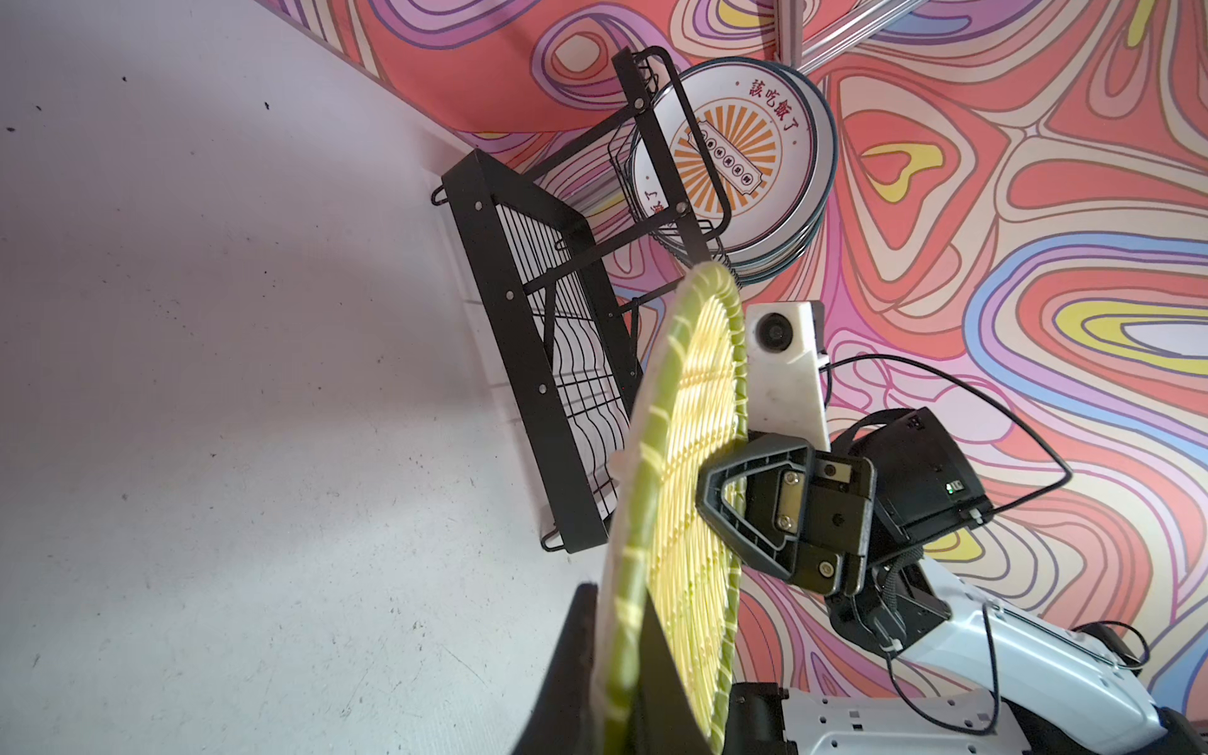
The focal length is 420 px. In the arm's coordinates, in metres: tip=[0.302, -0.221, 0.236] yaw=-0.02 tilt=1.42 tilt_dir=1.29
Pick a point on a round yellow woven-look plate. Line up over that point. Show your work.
Round yellow woven-look plate: at (669, 559)
Spot straight below the gripper: (146, 716)
Offset right in the image ≈ 0.045 m
Offset up in the image ≈ 0.028 m
Image right, in the arm's axes = (cos(yaw), sin(yaw)) = (cos(-0.02), sin(-0.02)) = (1.000, -0.020)
Image up, in the arm's axes = (-sin(yaw), cos(yaw)) = (0.020, 1.000)
Move = offset right * image right + offset up * image up = 0.045 * (1.000, -0.020) + 0.028 * (0.020, 1.000) = (0.046, 0.027) m
Target = tip + move = (0.302, -0.221) + (0.046, 0.027) = (0.348, -0.194) m
Distance to move = sqrt(0.046^2 + 0.027^2) = 0.053 m
Lined up before the move (within 0.02 m)? 0.053 >= 0.02, so no
